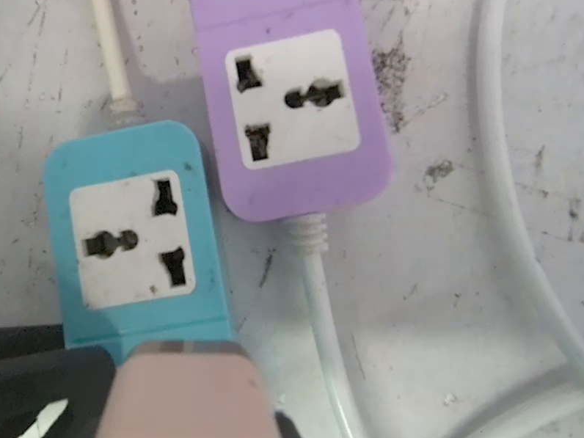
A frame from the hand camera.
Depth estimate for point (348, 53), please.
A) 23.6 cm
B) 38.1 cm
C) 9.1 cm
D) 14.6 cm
D)
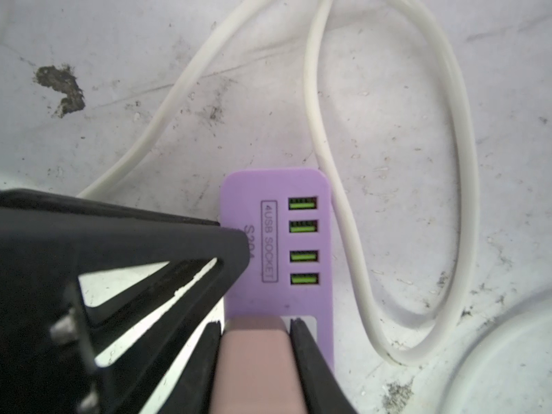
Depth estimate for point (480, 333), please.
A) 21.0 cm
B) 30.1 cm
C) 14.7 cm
C)
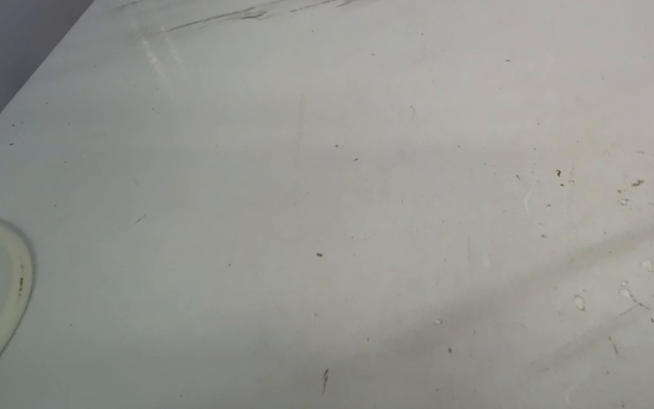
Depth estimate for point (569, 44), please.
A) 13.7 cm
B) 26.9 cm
B)
